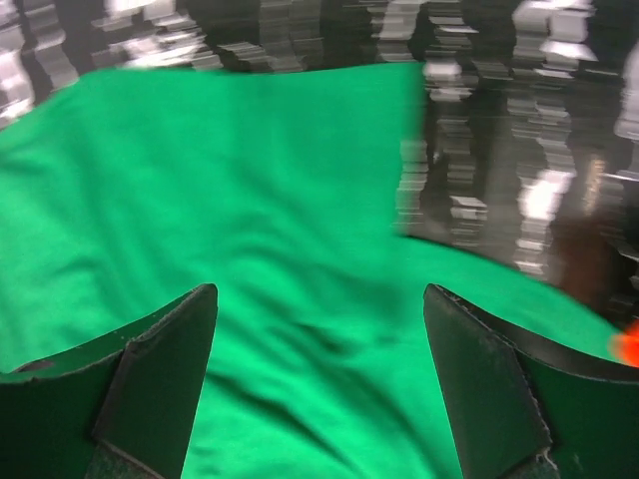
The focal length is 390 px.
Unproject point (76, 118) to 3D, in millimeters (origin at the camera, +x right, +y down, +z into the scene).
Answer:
(-154, -78, 241)

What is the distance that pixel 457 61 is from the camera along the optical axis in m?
0.19

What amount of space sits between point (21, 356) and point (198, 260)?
19.4 cm

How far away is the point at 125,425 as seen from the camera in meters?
0.08

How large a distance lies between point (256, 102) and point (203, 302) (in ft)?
0.42

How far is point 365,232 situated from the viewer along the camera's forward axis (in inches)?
8.91

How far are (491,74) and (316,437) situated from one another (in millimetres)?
245

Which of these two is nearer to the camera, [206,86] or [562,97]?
[562,97]

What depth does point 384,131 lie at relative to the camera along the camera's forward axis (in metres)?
0.21

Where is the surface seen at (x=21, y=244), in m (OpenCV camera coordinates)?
(-0.218, 0.001, 0.279)

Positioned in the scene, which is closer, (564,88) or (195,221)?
(564,88)

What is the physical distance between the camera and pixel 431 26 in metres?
0.19

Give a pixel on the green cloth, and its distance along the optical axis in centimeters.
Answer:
(251, 221), 23.7 centimeters

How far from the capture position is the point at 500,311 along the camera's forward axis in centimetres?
22.7

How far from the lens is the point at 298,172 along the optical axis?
224mm

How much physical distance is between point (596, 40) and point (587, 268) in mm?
115

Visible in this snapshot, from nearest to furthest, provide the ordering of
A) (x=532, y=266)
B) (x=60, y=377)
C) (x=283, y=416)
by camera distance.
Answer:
(x=60, y=377)
(x=532, y=266)
(x=283, y=416)

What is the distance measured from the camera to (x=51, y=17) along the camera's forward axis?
0.22m
